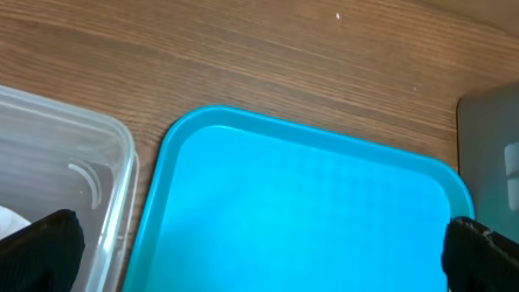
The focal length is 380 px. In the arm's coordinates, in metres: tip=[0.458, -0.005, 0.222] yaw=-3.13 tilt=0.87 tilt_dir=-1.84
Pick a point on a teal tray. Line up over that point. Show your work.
Teal tray: pixel (298, 213)
Where the gripper would land: (172, 237)
Gap right in the image ~ 0.106 m
Gap up in the image ~ 0.022 m
Image right, in the arm's axes = (cos(yaw), sin(yaw)) = (cos(-3.13), sin(-3.13)) = (-1.000, -0.012)
Image up, in the arm's axes = (-sin(yaw), cos(yaw)) = (0.012, -1.000)
Move = gap right * image right + gap up * image up = 0.106 * (-1.000, -0.012) + 0.022 * (0.012, -1.000) = (-0.106, -0.023) m
Target = tip + move = (0.458, -0.005) + (-0.106, -0.023) = (0.352, -0.028) m
Distance to move = sqrt((-0.106)**2 + (-0.023)**2) = 0.108 m
Lined up before moving (within 0.02 m)? 0.108 >= 0.02, so no
